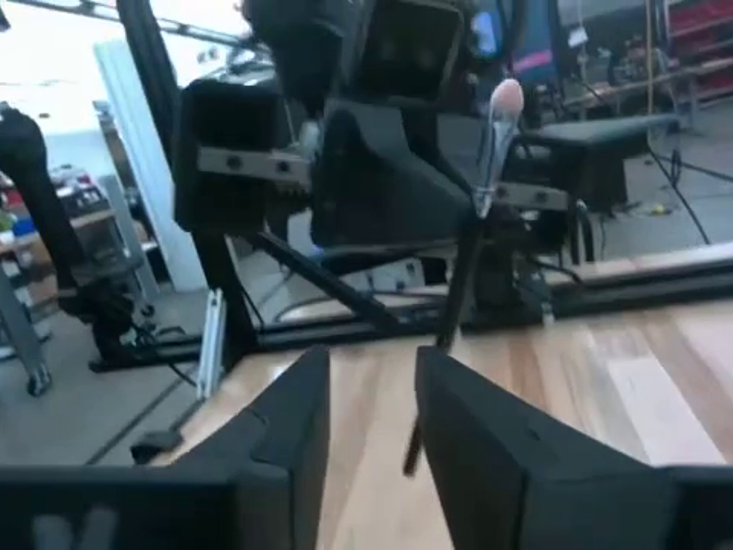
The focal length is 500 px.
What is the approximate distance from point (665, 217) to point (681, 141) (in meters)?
1.566

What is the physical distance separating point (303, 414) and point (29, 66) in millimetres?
4890

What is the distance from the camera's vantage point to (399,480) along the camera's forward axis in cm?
39.6

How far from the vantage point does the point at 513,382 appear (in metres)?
0.494

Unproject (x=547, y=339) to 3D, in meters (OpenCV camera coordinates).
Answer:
(0.197, 0.071, 0.562)

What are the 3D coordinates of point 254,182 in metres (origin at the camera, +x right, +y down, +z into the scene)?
(-0.048, -0.039, 0.208)

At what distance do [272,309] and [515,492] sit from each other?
72.3 cm

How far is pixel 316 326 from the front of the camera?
712mm

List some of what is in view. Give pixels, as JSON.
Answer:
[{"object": "held brush", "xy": [477, 193]}]

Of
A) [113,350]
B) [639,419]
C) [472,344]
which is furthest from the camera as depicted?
[113,350]

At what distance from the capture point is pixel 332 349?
2.195 ft

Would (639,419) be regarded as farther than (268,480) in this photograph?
Yes

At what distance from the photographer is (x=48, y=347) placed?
3940 mm

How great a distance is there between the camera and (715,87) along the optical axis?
4218 mm

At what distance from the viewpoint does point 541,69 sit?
82.1cm

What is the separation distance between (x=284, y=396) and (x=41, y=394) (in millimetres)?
3712

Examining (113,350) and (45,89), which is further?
(45,89)

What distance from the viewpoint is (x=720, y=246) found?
0.673m
